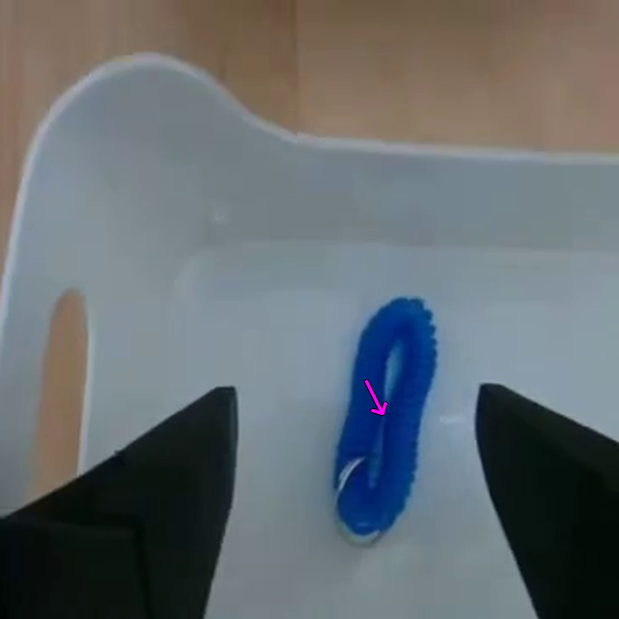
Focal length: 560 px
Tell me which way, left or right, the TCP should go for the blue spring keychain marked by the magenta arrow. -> right
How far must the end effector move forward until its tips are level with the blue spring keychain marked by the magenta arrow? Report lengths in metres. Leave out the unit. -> 0.049
